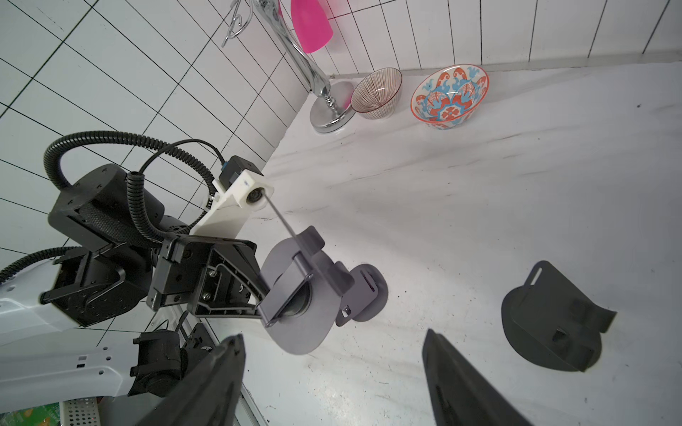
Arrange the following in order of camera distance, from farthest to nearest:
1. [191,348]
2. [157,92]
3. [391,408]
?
[157,92] → [191,348] → [391,408]

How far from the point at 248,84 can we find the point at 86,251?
59.3 centimetres

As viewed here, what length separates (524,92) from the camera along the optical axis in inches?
16.00

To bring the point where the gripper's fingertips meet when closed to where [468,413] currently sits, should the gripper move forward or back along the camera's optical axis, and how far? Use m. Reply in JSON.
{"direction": "back", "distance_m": 0.029}

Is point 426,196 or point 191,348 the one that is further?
point 191,348

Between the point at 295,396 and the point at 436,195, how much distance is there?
38.5cm

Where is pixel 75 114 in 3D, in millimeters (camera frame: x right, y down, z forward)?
(-511, -184, 476)

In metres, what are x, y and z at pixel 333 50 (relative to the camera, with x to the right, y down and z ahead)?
(0.008, -0.442, 0.698)

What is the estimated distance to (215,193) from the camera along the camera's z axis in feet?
0.789

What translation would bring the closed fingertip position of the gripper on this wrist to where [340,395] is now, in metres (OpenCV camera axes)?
(0.013, 0.199, 0.255)

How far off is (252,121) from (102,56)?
0.340 meters

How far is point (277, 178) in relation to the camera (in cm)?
65.5

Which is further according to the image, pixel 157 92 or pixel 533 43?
pixel 157 92

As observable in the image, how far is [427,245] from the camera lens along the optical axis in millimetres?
380

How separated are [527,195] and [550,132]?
0.106 meters

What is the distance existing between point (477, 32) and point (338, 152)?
1.108ft

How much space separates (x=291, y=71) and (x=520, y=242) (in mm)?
773

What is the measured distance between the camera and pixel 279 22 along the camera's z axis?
488 millimetres

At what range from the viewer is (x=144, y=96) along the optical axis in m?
0.545

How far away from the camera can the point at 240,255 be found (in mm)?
235

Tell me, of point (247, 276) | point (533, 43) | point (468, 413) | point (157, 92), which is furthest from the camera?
point (157, 92)

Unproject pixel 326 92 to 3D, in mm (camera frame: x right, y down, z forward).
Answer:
(-11, -288, 611)

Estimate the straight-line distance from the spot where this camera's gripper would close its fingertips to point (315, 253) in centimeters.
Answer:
9.6

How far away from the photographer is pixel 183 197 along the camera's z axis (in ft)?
2.152

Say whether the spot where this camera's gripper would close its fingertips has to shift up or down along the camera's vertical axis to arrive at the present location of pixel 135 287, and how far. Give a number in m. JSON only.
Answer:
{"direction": "down", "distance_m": 0.026}

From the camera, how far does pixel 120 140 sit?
7.09 inches

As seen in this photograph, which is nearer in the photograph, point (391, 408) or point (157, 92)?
point (391, 408)
